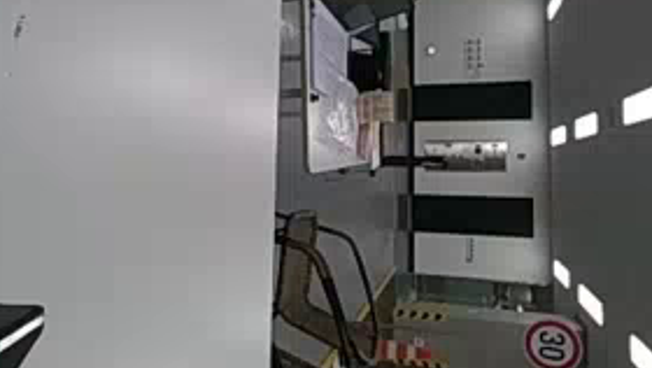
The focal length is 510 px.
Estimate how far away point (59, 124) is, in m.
0.347
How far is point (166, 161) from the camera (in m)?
0.469
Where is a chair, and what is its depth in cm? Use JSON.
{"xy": [303, 294], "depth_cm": 209.6}
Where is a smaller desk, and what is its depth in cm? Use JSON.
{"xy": [315, 136], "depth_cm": 130.8}
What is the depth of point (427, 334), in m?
7.540
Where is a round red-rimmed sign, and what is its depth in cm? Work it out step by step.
Pixel: (553, 345)
Endpoints: (525, 347), (580, 347)
Span in pixels = 580 - 525 = 55 px
Physical span ≈ 43.3 cm
Depth = focal length · physical span / span in pixels = 510 · 43.3 / 55 = 401.5 cm
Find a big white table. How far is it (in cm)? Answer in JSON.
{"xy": [129, 159], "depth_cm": 41.7}
